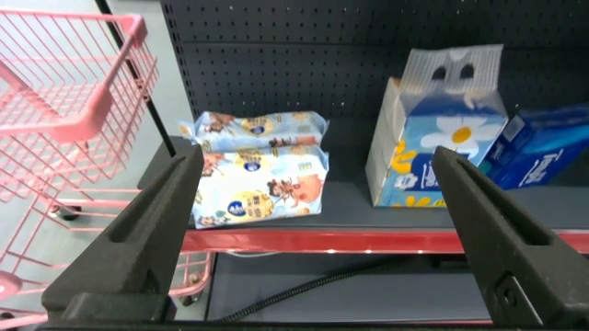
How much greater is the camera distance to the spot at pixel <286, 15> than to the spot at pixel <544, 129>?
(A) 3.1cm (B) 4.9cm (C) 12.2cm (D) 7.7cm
(D)
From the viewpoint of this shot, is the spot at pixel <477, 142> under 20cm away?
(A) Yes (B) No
(B)
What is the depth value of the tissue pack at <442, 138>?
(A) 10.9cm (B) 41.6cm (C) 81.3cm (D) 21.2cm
(B)
